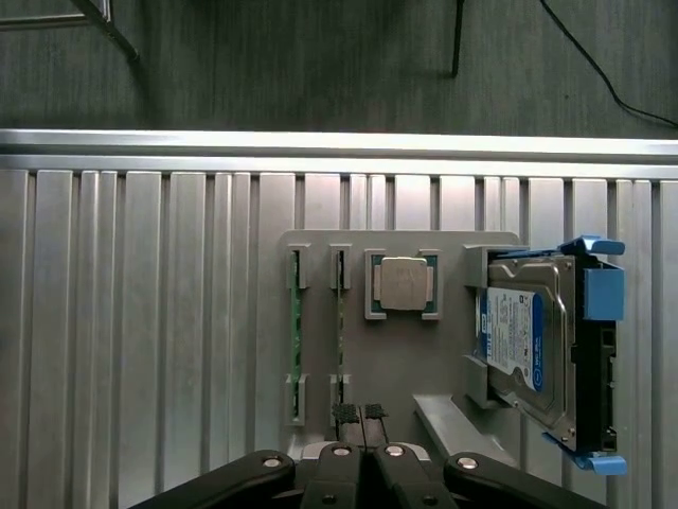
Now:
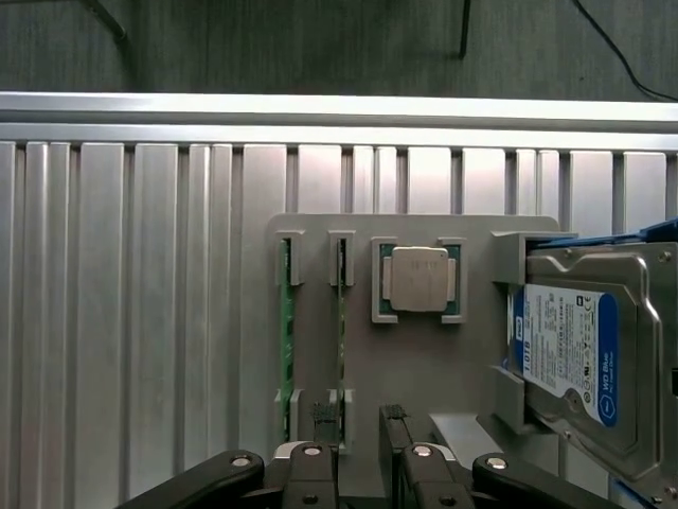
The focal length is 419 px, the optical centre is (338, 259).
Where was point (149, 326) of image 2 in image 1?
[182, 322]
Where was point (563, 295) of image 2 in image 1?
[511, 295]
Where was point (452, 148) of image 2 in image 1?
[431, 176]
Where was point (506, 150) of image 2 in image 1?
[476, 177]
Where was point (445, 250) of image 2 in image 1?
[424, 260]
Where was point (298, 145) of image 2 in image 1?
[304, 174]
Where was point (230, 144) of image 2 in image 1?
[248, 173]
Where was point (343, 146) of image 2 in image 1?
[342, 174]
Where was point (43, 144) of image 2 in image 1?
[95, 173]
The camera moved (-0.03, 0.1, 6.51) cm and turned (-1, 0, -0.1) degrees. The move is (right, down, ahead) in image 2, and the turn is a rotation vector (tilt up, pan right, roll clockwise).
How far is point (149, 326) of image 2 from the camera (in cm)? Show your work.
In image 1: (182, 322)
Lens distortion: small
Corrected for the turn = (182, 322) rotated by (1, 0, 0.1) degrees = (182, 314)
Parallax in x = 182 - 149 = 33 px
Pixels from centre = 182 - 338 = -156 px
Depth = (focal length * move right - pixels from centre * move ahead) / parallax = (419 * (-0.03) - (-156) * 6.51) / 33 = (-12.57 - (-1015.56)) / 33 = 1002.99 / 33 = 30.4 cm
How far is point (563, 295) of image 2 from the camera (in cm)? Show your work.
In image 1: (511, 295)
Lens distortion: small
Corrected for the turn = (511, 295) rotated by (1, 0, 0.1) degrees = (511, 288)
Parallax in x = 511 - 563 = -52 px
Pixels from centre = 511 - 338 = 173 px
Depth = (focal length * move right - pixels from centre * move ahead) / parallax = (419 * (-0.03) - 173 * 6.51) / (-52) = (-12.57 - 1126.23) / (-52) = -1138.8 / (-52) = 21.9 cm
